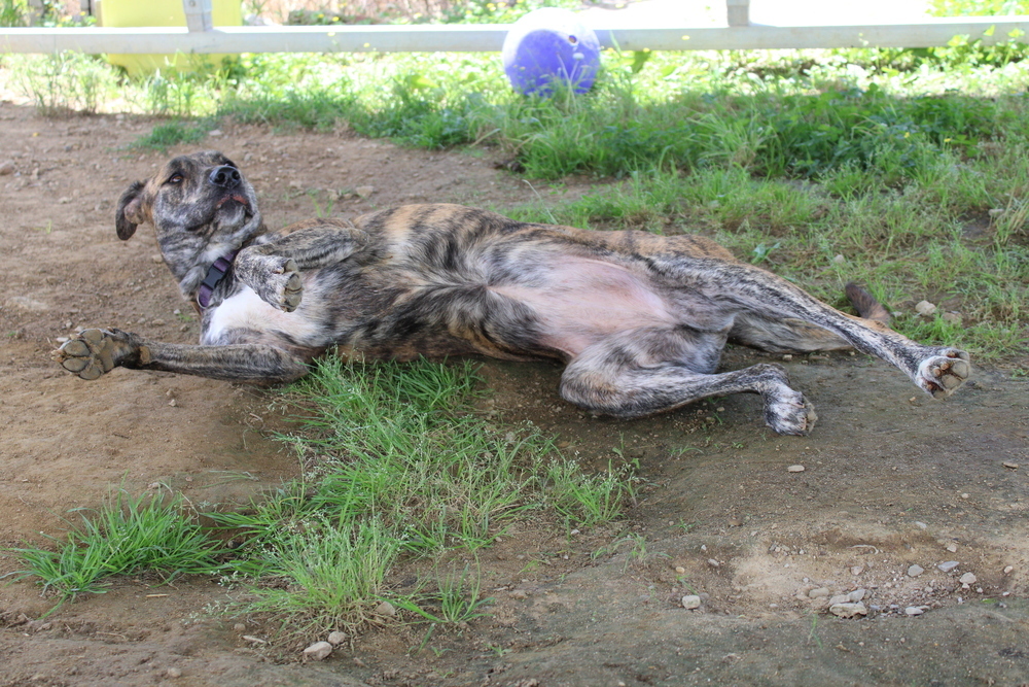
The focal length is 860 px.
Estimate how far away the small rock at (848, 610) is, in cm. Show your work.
Edge pixels: (829, 610), (867, 609)
Real size: about 10.7 cm
Size in pixels = sqrt((867 - 829)^2 + (610 - 609)^2) = 38 px
Depth = focal length * real size / size in pixels = 860 * 10.7 / 38 = 242.2 cm
